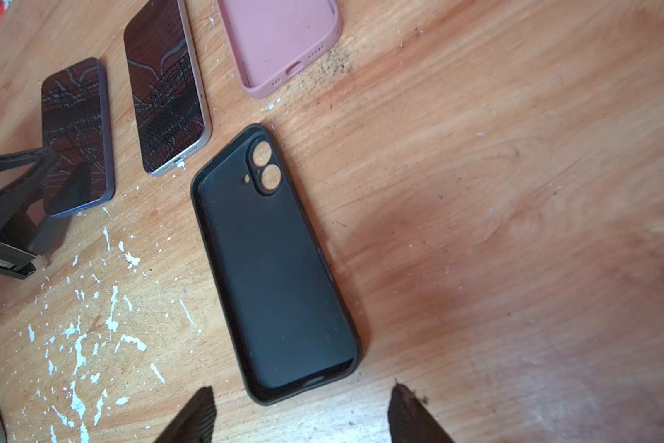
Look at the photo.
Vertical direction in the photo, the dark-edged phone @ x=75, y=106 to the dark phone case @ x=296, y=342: down.
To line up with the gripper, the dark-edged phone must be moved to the right in this image.
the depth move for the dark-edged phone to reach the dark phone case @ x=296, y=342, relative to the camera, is closer
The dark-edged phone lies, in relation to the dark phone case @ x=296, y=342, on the left side of it in the image.
